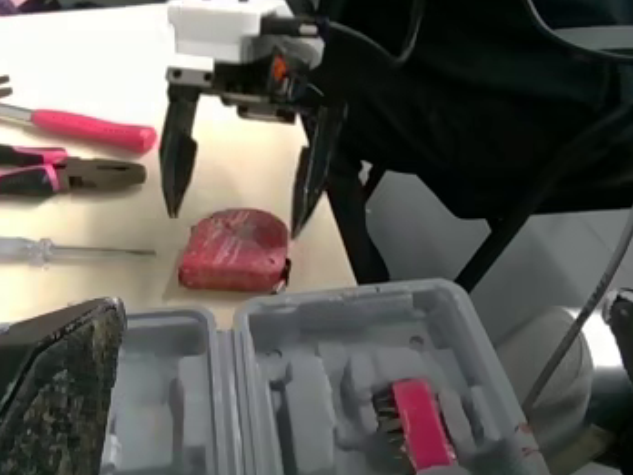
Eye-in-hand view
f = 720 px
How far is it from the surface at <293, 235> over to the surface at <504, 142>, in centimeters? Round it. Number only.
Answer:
56
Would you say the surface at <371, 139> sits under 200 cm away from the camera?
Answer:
yes
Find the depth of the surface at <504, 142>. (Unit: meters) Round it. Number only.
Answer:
0.90
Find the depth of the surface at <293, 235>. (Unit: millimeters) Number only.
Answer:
409
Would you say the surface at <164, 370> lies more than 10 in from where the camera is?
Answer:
yes
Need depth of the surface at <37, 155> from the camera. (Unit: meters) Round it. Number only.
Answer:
0.47
